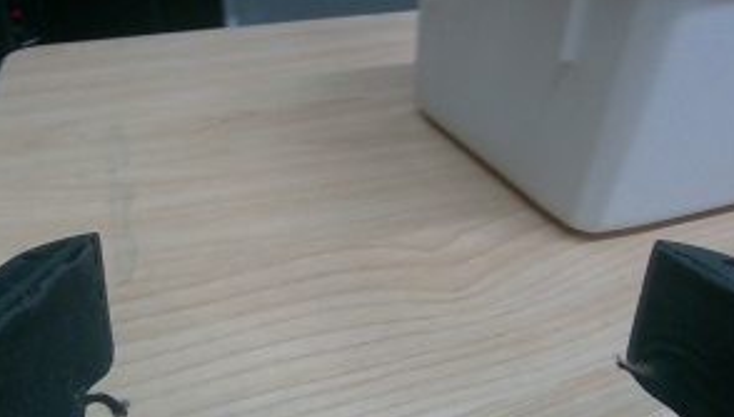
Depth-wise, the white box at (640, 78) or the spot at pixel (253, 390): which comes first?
the spot at pixel (253, 390)

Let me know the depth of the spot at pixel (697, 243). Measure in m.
0.236 metres

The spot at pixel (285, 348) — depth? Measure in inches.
6.9 inches

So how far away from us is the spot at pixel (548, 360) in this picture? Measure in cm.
17.6 centimetres

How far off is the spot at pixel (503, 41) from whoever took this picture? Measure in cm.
24.5 centimetres

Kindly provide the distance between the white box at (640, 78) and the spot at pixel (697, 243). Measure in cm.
8.6 centimetres

